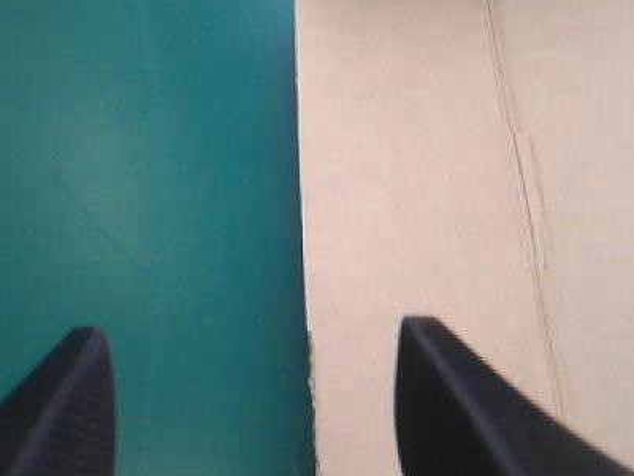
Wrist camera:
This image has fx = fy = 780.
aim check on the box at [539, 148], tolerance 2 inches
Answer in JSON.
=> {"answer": false}
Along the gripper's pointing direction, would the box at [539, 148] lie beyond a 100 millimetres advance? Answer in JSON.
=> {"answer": true}
